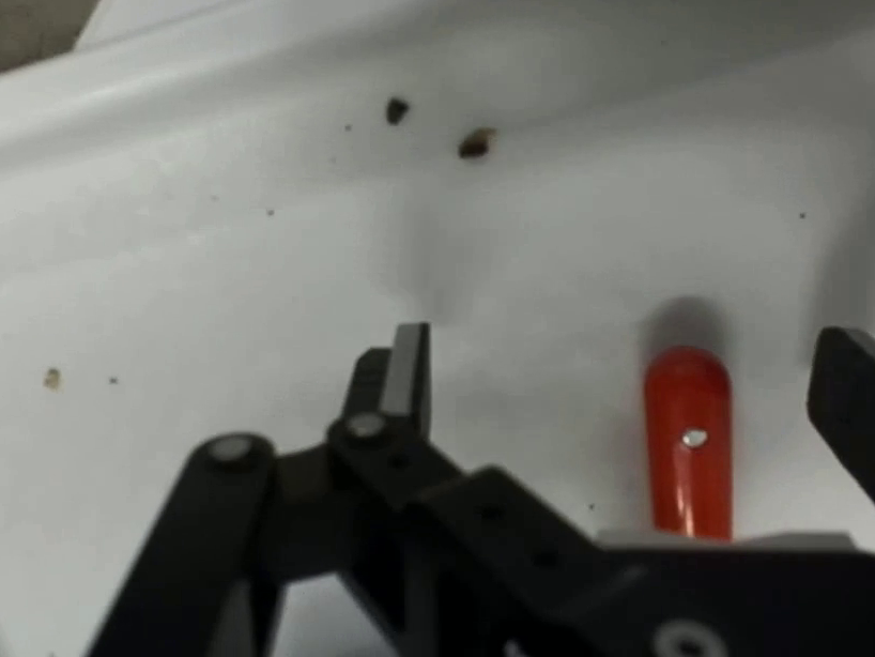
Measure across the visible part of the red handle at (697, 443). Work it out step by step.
Physical size ≈ 1.7 cm
Endpoints: (648, 444), (730, 443)
Size in the image = √((730 - 648)² + (444 - 443)²) = 82 px
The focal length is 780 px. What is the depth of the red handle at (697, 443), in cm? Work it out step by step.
Distance = focal length · physical size / size in the image = 780 · 1.7 / 82 = 16.2 cm
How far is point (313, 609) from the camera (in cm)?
19.5
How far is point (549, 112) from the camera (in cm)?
16.4
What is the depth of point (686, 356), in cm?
16.8
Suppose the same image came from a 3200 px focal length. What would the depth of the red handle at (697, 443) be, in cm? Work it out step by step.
Distance = focal length · physical size / size in the image = 3200 · 1.7 / 82 = 66.3 cm
